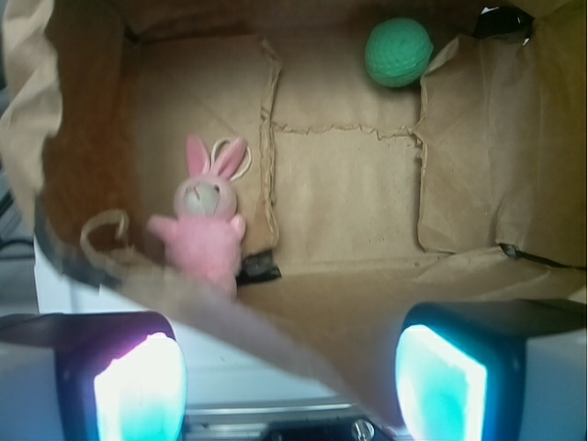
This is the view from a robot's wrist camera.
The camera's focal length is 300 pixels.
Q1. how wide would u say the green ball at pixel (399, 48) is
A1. About 3.9 centimetres, judging by the image.

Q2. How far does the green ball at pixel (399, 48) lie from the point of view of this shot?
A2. Its depth is about 17.0 centimetres.

